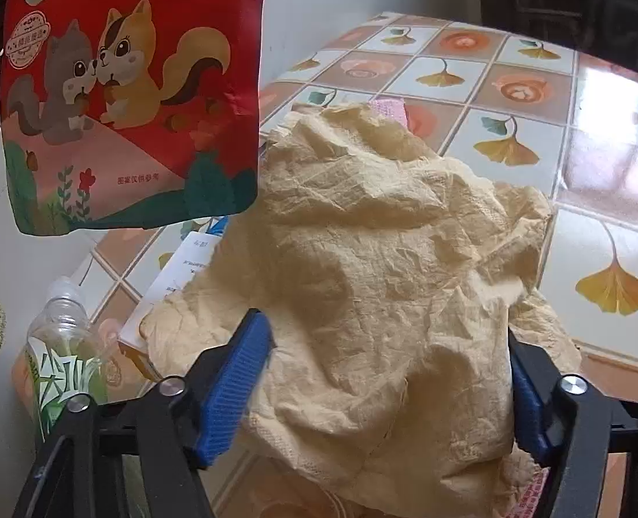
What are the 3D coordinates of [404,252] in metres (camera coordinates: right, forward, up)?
(0.026, 0.108, 0.002)

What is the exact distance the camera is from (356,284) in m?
0.11

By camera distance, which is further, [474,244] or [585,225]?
[585,225]

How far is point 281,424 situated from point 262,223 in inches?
2.67

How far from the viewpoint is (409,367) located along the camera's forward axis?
3.64 inches

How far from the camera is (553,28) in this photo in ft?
3.05

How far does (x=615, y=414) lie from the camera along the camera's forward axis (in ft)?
0.18

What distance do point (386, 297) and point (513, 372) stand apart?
0.143 feet

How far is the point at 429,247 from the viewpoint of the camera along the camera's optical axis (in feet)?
0.35

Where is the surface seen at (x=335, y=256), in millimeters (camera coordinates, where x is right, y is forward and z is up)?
(5, 111, 1)

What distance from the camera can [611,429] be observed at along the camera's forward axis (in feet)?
0.16

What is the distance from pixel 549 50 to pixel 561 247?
0.30m

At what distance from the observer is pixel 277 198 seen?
0.401 ft

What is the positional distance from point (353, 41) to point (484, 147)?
30.7 cm

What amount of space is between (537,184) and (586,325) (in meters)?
0.11

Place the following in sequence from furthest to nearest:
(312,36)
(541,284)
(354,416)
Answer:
(312,36) → (541,284) → (354,416)

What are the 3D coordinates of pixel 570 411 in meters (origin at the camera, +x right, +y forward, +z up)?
(0.053, 0.059, -0.036)

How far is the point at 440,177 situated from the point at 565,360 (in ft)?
0.26

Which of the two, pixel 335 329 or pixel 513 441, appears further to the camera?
pixel 335 329

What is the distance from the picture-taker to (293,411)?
0.333 feet

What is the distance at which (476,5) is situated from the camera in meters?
0.79

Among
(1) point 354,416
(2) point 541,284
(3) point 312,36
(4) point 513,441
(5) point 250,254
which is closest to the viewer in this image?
(4) point 513,441

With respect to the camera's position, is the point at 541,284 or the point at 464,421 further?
the point at 541,284
